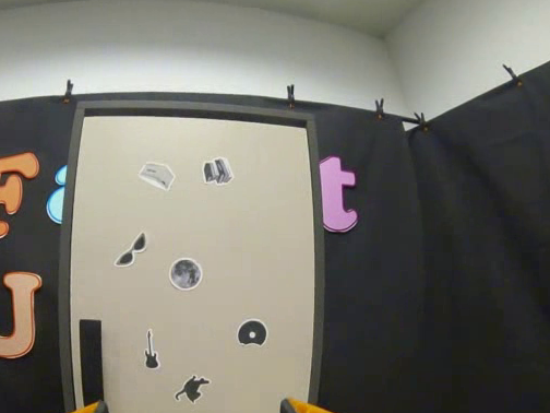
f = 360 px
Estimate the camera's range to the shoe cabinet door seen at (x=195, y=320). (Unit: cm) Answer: 29.8
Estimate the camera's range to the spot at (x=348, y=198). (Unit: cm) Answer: 95.1
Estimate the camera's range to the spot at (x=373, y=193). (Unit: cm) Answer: 97.8
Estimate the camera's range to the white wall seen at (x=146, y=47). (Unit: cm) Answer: 101.6
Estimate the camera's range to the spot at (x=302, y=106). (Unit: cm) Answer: 97.9
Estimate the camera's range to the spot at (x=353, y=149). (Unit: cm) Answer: 99.9
